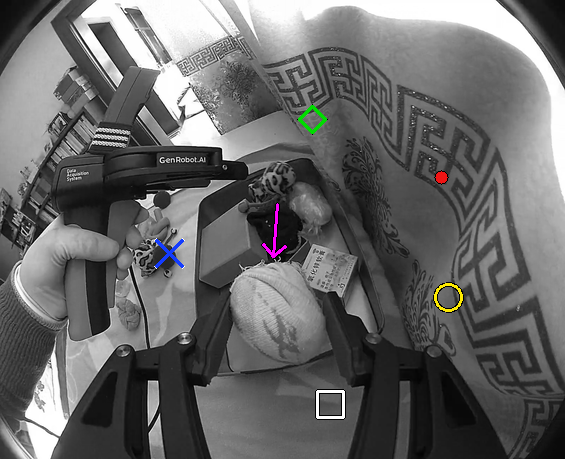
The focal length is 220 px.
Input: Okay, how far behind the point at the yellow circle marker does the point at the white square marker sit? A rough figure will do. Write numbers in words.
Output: eighty-nine millimetres
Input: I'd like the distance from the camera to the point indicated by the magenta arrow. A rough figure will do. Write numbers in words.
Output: two hundred forty-six millimetres
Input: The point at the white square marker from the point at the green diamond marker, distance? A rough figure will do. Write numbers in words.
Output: two hundred sixty-nine millimetres
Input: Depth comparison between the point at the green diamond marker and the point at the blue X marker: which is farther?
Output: the point at the blue X marker
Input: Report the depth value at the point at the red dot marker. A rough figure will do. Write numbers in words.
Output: eighty millimetres
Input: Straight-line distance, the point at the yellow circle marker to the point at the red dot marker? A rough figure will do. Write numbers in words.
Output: sixty-one millimetres
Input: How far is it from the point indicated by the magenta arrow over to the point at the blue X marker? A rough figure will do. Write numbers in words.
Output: one hundred ninety-two millimetres
